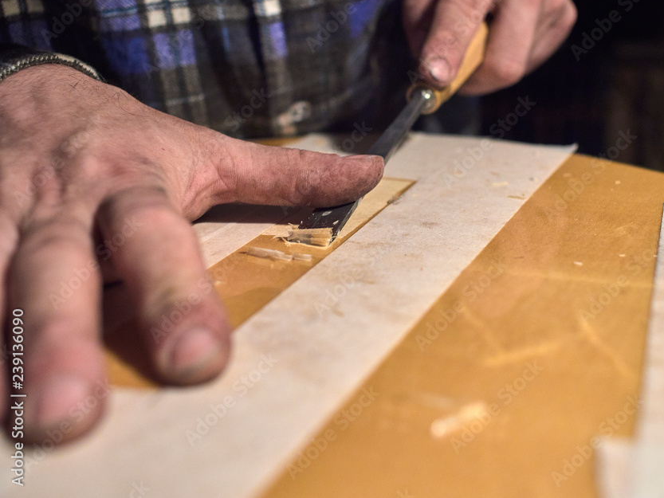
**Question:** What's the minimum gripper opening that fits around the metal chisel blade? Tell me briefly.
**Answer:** 0.024 m wide.

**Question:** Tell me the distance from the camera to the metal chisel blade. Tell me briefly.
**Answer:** Depth: 0.397 m.

